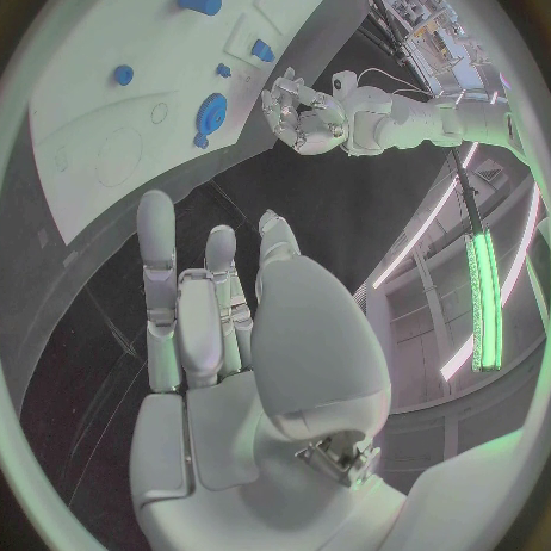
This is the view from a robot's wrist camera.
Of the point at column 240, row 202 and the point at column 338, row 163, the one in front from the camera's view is the point at column 338, row 163.
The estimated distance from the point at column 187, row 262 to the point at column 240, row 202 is 46 cm.
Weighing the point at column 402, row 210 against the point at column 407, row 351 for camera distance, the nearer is the point at column 402, row 210.
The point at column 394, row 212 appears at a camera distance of 84 cm.
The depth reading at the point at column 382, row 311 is 216 cm.
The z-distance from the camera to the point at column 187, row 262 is 78 cm.
